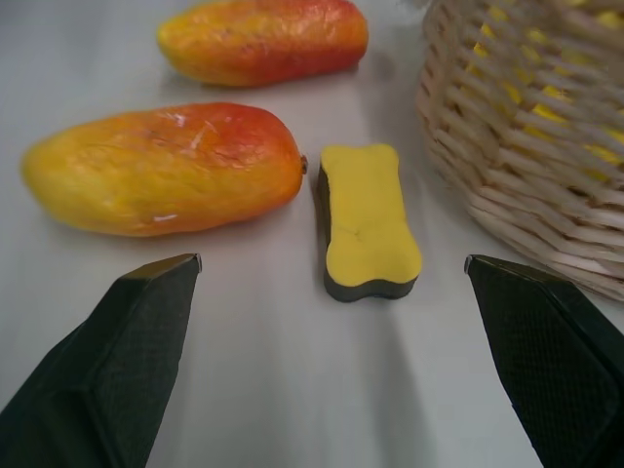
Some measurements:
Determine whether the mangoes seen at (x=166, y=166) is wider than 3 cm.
yes
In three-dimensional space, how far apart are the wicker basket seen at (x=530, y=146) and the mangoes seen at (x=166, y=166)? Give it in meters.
About 0.134 m.
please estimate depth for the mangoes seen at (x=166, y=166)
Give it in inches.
5.7 in, roughly.
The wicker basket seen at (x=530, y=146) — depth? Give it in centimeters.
Looks like 13.8 cm.
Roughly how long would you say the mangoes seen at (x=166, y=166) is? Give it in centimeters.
around 10.6 cm
